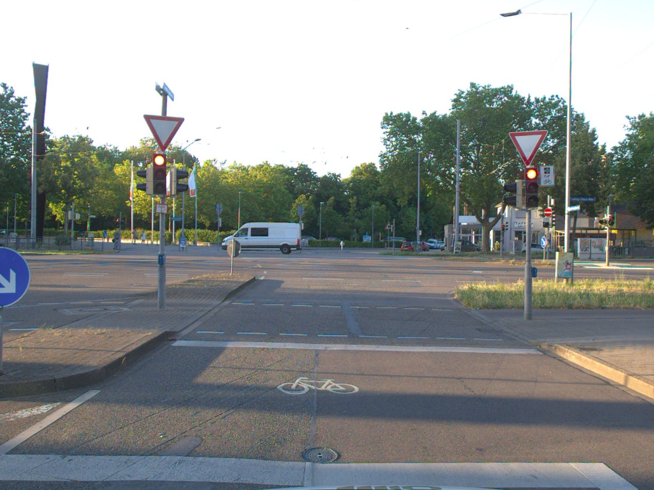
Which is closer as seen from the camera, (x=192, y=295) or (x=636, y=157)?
(x=192, y=295)

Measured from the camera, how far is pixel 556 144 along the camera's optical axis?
223ft

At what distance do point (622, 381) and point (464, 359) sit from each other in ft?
6.93

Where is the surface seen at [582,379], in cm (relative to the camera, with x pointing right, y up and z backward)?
(307, -155, -784)

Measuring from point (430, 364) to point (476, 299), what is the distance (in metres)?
8.75

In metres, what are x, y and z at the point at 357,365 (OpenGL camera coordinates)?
(0.39, -1.49, -8.59)

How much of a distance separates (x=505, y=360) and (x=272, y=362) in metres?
3.22

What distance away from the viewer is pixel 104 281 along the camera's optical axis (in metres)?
22.2

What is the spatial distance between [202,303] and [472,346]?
7.31m

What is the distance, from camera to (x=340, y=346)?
1006 cm

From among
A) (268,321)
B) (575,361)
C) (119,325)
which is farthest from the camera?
(268,321)

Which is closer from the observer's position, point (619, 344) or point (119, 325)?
point (619, 344)

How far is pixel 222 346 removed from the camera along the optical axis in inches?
387

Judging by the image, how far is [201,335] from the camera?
10956mm

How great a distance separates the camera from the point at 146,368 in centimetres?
818

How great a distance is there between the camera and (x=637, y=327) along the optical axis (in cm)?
1213

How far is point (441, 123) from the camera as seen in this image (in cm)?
6736

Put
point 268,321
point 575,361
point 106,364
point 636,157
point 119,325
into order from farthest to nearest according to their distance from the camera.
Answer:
point 636,157
point 268,321
point 119,325
point 575,361
point 106,364

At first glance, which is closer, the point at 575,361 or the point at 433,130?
the point at 575,361

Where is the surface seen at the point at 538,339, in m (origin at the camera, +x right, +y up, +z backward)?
(3.64, -1.55, -11.27)

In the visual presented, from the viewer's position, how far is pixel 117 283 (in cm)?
2160

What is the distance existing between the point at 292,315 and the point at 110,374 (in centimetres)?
652

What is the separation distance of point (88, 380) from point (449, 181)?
65334 millimetres
